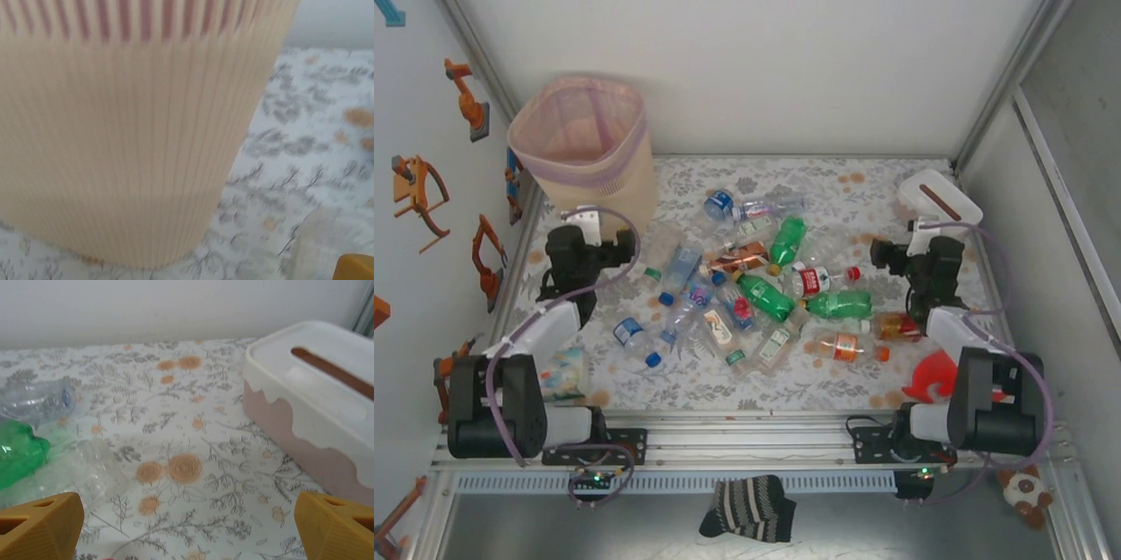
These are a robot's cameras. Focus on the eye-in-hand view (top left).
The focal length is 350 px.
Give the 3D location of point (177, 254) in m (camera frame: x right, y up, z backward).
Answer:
(-0.007, -0.082, -0.250)

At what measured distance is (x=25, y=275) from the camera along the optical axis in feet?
0.798

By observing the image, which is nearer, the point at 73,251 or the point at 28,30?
the point at 28,30

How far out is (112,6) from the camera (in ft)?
0.303

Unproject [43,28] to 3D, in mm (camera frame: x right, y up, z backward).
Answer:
(-41, 32, -99)

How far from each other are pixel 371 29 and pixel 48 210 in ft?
1.636

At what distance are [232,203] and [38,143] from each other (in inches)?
7.66

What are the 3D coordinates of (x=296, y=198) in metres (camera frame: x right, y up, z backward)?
(0.094, -0.050, -0.309)

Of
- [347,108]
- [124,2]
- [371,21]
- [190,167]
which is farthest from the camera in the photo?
[371,21]

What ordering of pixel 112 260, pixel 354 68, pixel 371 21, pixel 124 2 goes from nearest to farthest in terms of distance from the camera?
pixel 124 2 → pixel 112 260 → pixel 354 68 → pixel 371 21

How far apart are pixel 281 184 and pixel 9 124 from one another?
0.243 metres

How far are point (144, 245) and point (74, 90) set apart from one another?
0.132 meters

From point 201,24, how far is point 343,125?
31.6cm

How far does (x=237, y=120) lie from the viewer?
14.8 cm

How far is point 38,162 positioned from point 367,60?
17.12 inches

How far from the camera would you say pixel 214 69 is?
115 millimetres

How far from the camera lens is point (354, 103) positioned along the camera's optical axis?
39.9cm

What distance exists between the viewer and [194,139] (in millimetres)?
142

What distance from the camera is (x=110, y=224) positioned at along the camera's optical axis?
194mm

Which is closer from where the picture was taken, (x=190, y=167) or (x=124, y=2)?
(x=124, y=2)

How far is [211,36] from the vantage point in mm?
104

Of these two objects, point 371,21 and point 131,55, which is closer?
point 131,55

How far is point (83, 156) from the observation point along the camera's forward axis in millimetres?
145
